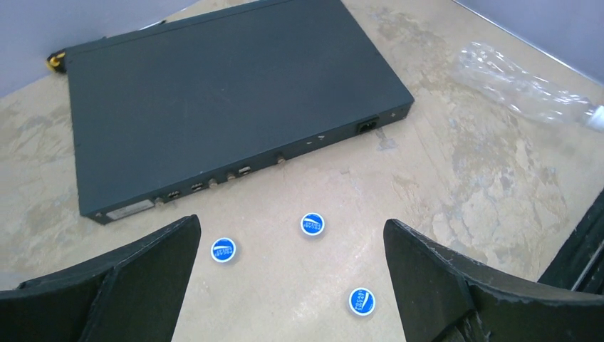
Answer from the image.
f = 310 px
Horizontally in the photo, is the path from the black box at (221, 92) to the blue-and-white cap at (313, 222) to the right or to the left?
(A) left (B) right
B
Tell me the move, in the camera's own directions (left/right, up/down, forward/back), that brings the blue cap at (223, 251) to where the black box at (221, 92) is.
(A) 22 mm left, 203 mm up, 72 mm forward (B) 22 mm right, 203 mm down, 72 mm forward (C) 22 mm left, 203 mm down, 72 mm forward (D) 22 mm right, 203 mm up, 72 mm forward
A
Does the blue cap at (223, 251) have a width smaller than 70 mm?
(A) No (B) Yes
B
To head to the black box at (221, 92), should the blue-and-white cap at (313, 222) move down or up in the image?
(A) up (B) down
A
